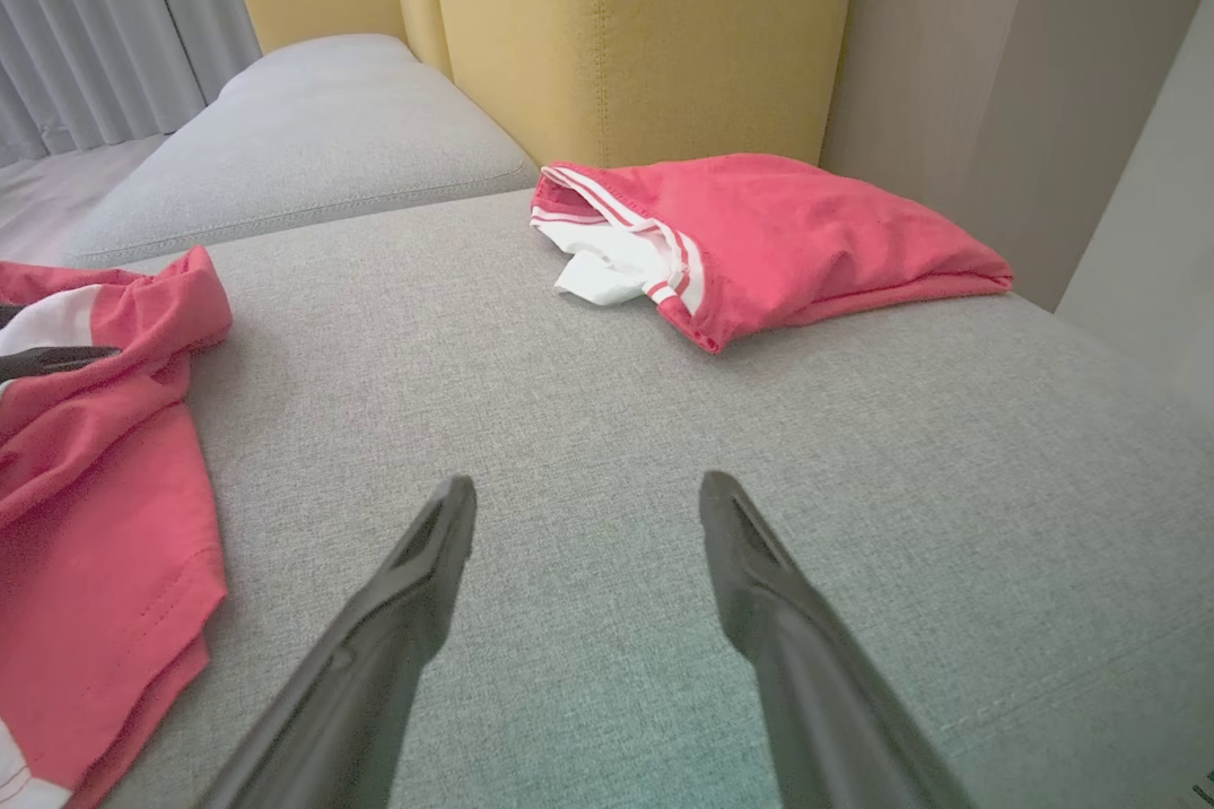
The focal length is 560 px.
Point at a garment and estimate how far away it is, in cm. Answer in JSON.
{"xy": [761, 242], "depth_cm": 26.5}
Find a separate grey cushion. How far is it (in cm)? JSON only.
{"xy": [339, 135], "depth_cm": 70.3}
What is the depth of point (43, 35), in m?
2.525
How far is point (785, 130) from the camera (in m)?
0.625
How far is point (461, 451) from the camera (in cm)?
21.0
